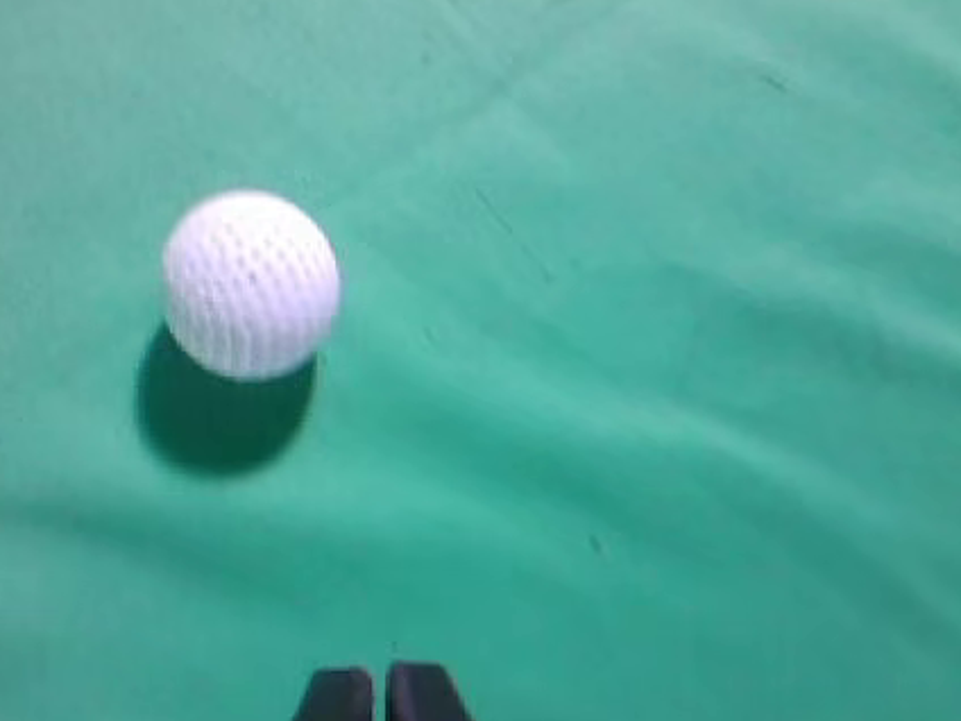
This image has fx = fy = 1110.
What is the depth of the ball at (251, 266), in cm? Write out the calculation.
True size ≈ 4.1 cm
Endpoints: (251, 189), (251, 382)
Apparent size = 382 - 189 = 193 px
Distance = focal length * true size / apparent size = 1110 * 4.1 / 193 = 23.6 cm
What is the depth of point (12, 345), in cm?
26.2
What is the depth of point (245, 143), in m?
0.277
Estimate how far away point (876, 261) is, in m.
0.283
